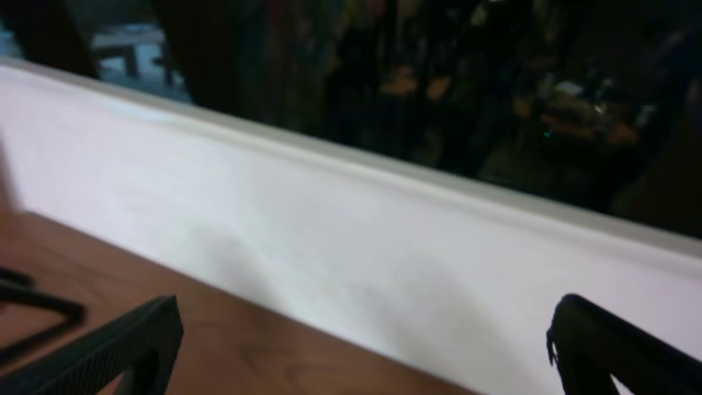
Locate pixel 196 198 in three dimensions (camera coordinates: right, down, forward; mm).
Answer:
(-288, 4, 679)

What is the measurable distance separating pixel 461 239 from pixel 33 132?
0.920 metres

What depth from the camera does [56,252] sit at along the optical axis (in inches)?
32.29

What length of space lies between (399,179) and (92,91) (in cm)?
60.9

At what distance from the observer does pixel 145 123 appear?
2.116ft

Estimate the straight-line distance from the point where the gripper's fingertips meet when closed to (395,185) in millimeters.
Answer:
439

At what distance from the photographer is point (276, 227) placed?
0.637 m

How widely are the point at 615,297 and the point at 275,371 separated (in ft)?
1.800

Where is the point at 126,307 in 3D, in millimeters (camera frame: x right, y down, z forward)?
(-449, 227, 717)

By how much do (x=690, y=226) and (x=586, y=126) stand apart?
196 millimetres

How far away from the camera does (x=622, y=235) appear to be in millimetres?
459

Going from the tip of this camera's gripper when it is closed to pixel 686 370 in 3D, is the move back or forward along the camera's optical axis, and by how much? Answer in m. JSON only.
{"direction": "back", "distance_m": 0.035}

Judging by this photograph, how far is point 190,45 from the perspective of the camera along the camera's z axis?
23.76 inches

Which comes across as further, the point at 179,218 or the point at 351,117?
the point at 179,218

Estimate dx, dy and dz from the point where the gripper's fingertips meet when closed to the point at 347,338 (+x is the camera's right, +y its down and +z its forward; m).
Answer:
(-0.001, 0.249, 0.613)

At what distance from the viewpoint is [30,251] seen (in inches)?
32.07

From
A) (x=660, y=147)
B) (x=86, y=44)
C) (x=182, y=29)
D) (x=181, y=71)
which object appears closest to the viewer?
(x=660, y=147)

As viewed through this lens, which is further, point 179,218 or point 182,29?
point 179,218

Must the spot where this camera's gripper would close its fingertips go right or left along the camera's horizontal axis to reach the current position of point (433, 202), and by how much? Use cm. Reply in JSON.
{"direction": "right", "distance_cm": 12.4}

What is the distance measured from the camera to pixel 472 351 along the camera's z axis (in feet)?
1.997

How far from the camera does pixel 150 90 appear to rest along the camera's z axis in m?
0.674

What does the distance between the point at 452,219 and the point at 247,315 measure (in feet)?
1.550

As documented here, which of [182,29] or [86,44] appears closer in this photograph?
[182,29]

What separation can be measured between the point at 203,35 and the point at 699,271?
0.776 metres

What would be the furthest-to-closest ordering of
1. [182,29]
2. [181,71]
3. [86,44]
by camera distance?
[86,44] > [181,71] > [182,29]

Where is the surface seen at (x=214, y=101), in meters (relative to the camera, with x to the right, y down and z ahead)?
(-0.240, -0.170, 0.639)

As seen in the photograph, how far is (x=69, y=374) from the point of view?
2.37 inches
